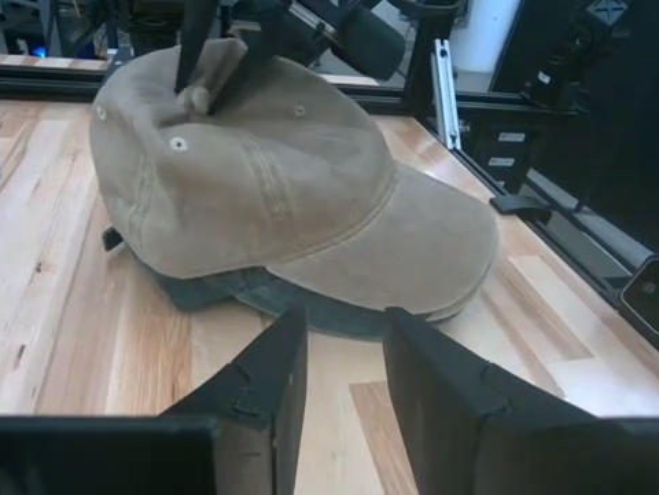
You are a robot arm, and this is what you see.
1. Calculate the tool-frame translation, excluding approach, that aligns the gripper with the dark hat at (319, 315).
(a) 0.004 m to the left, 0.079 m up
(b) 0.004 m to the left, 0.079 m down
b
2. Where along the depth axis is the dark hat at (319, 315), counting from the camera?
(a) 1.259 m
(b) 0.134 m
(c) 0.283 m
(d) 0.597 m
c
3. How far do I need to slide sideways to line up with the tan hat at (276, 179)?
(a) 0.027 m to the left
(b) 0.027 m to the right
a
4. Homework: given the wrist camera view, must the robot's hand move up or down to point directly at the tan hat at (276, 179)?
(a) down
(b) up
b
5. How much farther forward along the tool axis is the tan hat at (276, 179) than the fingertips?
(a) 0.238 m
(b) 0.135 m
b
